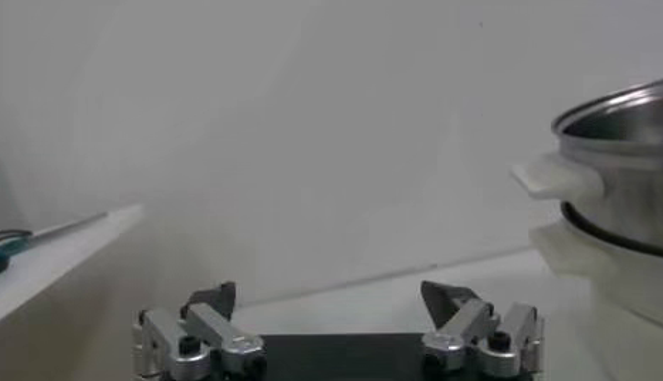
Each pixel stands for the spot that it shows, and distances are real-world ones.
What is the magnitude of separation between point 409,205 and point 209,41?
14.57 inches

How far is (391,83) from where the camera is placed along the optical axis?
25.53 inches

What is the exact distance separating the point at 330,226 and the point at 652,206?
456 millimetres

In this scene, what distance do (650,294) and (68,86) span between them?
734 mm

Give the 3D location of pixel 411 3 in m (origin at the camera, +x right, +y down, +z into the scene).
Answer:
(0.105, -0.249, 0.623)

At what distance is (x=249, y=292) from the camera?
2.414 ft

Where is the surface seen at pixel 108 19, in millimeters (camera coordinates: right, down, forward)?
(-321, -246, 646)

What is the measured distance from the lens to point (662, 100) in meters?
0.446

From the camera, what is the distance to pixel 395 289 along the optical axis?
26.43 inches

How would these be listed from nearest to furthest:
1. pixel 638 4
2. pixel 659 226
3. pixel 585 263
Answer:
pixel 659 226, pixel 585 263, pixel 638 4

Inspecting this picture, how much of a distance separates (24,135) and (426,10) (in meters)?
0.625

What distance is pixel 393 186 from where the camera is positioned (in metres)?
0.682

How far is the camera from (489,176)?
672 mm

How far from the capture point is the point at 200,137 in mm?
678

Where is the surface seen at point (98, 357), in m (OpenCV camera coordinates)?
(-0.401, 0.286, 0.781)

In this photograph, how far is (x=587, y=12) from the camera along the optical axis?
614 millimetres

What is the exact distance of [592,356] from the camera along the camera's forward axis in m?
0.443

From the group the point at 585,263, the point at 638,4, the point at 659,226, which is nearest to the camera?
the point at 659,226

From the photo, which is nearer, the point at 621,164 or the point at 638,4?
the point at 621,164

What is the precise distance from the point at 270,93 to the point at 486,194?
1.114 feet

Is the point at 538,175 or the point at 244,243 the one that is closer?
the point at 538,175

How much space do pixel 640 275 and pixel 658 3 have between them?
1.519ft

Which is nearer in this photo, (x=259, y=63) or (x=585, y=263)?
(x=585, y=263)
